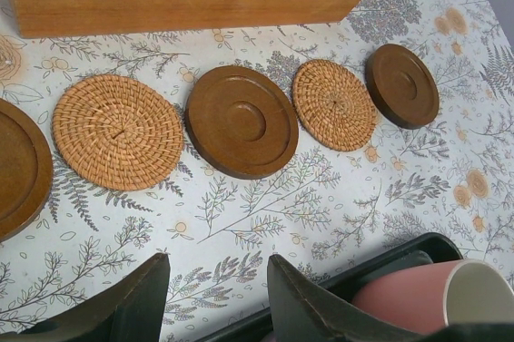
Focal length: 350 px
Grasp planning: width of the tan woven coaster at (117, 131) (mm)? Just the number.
98
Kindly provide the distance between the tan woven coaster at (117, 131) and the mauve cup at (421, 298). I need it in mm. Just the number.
255
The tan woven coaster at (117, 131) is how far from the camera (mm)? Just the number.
275
